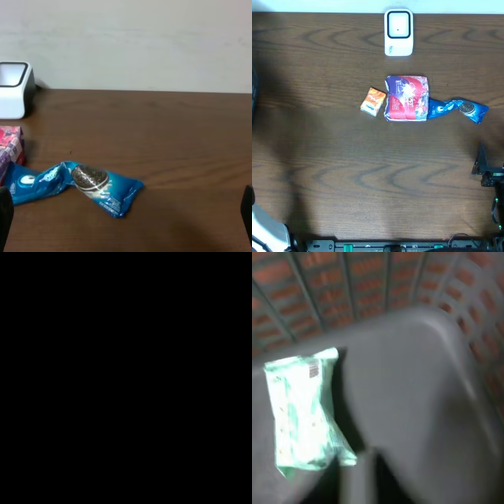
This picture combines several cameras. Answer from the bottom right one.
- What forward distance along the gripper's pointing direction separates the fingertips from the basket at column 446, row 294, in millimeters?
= 171
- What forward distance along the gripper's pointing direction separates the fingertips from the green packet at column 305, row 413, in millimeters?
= 119
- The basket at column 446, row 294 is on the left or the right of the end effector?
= right
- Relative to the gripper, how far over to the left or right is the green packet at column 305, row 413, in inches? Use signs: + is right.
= -2.0
